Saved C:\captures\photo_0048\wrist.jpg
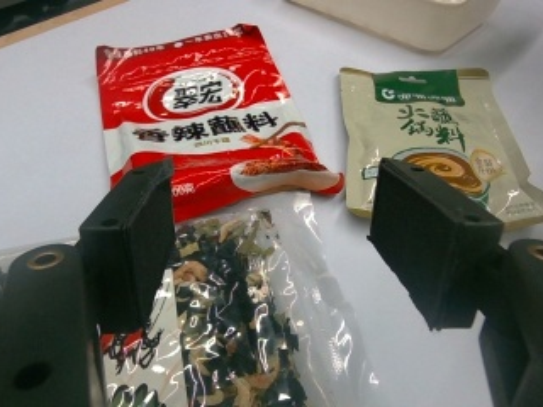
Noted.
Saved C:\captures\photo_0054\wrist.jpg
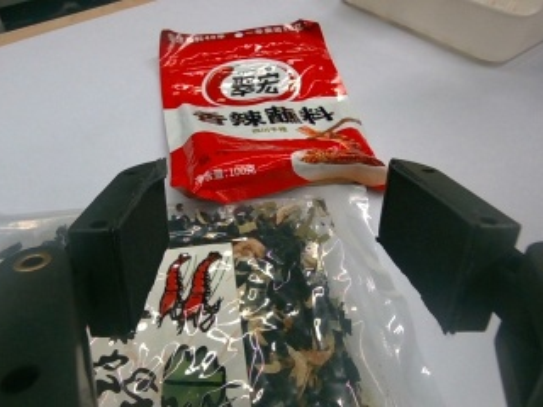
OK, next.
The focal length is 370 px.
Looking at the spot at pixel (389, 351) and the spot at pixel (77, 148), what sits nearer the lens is the spot at pixel (389, 351).
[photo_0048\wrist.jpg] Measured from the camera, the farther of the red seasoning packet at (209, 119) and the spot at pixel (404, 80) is the spot at pixel (404, 80).
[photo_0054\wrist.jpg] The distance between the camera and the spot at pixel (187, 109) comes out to 0.284 m.
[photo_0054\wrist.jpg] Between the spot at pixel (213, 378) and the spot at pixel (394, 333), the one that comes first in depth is the spot at pixel (213, 378).
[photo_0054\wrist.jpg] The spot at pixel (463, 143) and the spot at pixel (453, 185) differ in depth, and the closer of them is the spot at pixel (453, 185).
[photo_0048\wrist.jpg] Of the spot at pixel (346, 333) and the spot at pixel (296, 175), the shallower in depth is the spot at pixel (346, 333).
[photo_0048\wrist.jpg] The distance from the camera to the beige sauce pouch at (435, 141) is 0.270 m.
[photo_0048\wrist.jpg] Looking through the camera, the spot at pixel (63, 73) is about 0.338 m away.
